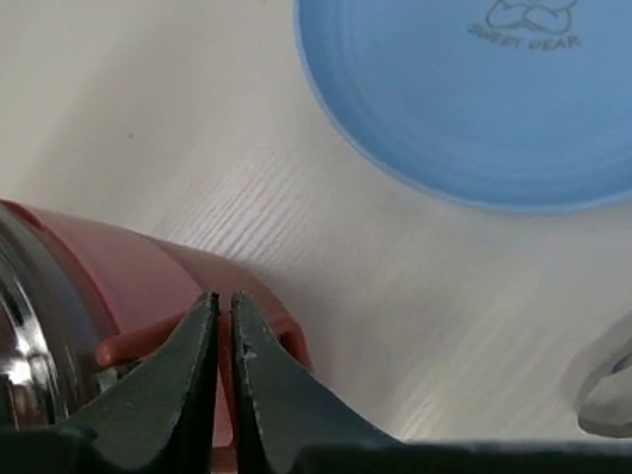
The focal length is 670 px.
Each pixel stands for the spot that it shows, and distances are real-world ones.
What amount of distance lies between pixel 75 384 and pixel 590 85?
0.234m

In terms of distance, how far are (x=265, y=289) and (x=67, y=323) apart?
0.170 meters

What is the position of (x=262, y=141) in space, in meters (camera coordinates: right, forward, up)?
(-0.026, 0.323, 0.046)

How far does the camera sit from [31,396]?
138 millimetres

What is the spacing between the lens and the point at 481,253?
28.8 cm

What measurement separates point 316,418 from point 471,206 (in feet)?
0.667

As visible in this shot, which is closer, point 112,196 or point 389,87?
point 389,87

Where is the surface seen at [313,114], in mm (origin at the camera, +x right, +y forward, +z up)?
(-2, 317, 58)

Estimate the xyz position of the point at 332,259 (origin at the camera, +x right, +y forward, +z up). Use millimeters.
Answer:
(7, 306, -10)

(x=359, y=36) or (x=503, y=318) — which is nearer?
(x=503, y=318)

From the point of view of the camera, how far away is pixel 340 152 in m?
0.311

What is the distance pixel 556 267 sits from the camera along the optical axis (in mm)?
279

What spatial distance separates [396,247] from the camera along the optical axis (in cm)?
29.9

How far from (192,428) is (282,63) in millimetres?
270

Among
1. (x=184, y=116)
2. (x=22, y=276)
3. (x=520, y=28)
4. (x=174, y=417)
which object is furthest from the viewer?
(x=184, y=116)

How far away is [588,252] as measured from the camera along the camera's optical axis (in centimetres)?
27.7

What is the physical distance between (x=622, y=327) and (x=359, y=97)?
0.465 ft

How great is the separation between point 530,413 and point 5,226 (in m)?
0.214

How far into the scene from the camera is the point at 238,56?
1.090 ft

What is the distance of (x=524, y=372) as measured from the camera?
0.913 feet

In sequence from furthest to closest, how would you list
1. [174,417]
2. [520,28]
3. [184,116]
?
[184,116] > [520,28] > [174,417]

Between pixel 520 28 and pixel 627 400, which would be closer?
pixel 627 400

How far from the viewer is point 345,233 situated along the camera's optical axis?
1.004 feet
